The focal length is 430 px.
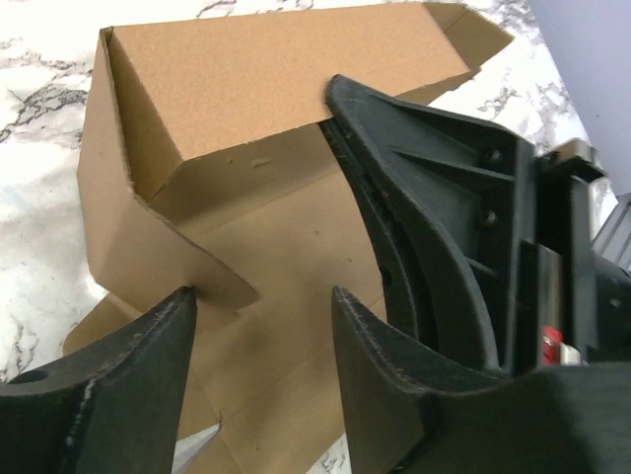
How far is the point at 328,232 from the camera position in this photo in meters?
0.281

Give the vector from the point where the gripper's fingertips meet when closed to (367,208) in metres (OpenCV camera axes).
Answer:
(0.039, -0.032, 0.023)

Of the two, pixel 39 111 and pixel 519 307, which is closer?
pixel 519 307

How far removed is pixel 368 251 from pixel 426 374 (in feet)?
0.736

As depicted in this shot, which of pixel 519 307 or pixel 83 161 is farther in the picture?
pixel 83 161

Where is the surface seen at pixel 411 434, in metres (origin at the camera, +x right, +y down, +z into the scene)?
(0.014, 0.029, 0.064)

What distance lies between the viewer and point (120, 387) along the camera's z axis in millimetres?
77

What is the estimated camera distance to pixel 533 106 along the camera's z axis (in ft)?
1.738

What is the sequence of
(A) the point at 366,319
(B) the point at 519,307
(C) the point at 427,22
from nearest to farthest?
1. (A) the point at 366,319
2. (B) the point at 519,307
3. (C) the point at 427,22

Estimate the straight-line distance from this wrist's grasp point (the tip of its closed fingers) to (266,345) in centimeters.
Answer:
9.4

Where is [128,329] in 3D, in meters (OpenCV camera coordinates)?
(-0.045, 0.022, 0.100)

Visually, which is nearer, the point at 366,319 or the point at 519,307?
the point at 366,319

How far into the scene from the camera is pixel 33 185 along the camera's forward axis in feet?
0.591

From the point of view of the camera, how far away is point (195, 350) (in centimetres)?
20.8

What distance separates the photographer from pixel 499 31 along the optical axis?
0.922 ft

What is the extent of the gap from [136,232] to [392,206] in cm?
9.2

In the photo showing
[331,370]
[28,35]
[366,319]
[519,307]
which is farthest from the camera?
[331,370]

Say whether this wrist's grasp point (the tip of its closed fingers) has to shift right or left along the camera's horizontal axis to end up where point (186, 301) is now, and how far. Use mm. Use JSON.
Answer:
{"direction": "left", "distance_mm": 22}

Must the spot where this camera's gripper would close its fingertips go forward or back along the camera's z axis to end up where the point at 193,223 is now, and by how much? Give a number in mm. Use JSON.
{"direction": "forward", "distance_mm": 74}

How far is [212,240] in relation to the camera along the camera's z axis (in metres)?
0.228

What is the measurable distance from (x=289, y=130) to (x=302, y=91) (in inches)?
0.76

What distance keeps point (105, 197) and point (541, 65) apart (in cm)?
60.3

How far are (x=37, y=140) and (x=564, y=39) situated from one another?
672mm

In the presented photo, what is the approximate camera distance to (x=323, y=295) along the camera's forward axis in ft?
0.872

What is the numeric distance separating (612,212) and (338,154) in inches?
23.02

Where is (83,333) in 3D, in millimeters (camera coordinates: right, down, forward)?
(-102, 42, 178)

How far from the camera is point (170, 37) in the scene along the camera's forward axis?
139 mm
